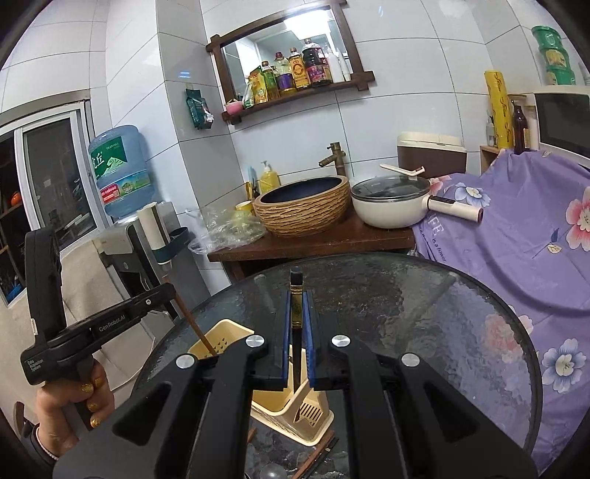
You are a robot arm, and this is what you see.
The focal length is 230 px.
[request] depth of the spot at pixel (162, 80)
(Unit: centimeters)
[reply] 66.4cm.
[request] depth of the utensil holder @ (291, 408)
(Unit: centimeters)
[reply] 14.8cm.
[request] Please tell me the depth of the spot at pixel (402, 281) as seen from the camera. (Unit: centimeters)
[reply] 46.9cm.
[request] Which is further off, the spot at pixel (252, 65) or the spot at pixel (373, 327)?
[reply] The spot at pixel (252, 65).
[request] Measure how far the spot at pixel (193, 299) and the utensil holder @ (291, 408) are from each other. (Unit: centimeters)
[reply] 101.1cm.
[request] How far is the spot at pixel (193, 299) from me, looking through this camera? (Unit: centimeters)
[reply] 101.4cm.
[request] How much farther into the scene does the spot at pixel (408, 75) lie than the spot at pixel (415, 313)? (Unit: centimeters)
[reply] 37.4cm.
